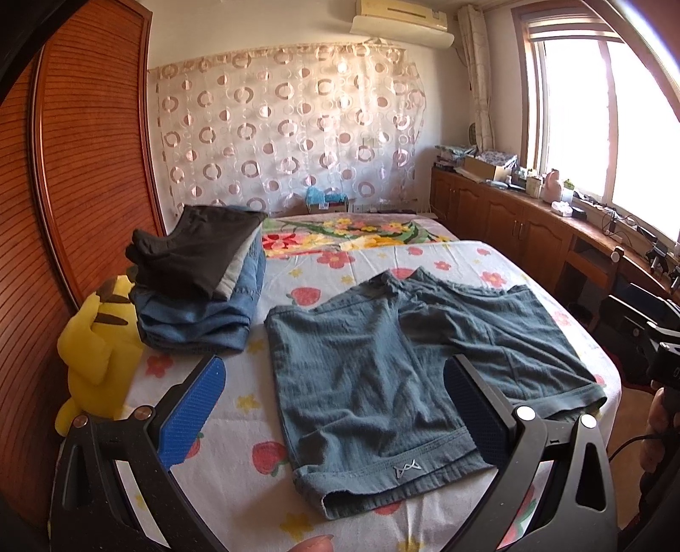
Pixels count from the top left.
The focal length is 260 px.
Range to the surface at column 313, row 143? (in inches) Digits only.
74
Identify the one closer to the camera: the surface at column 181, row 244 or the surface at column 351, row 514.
surface at column 351, row 514
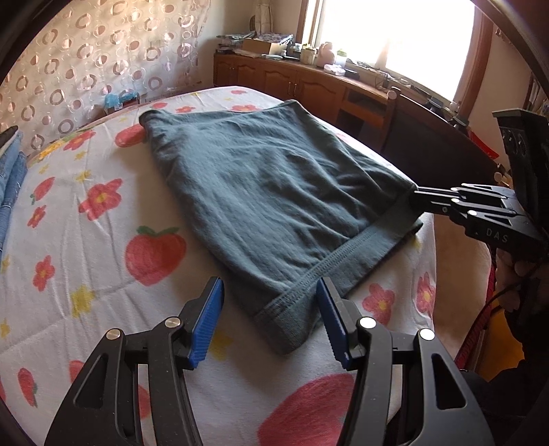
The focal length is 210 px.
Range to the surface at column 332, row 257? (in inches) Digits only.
5
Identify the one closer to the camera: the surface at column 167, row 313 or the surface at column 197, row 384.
surface at column 197, row 384
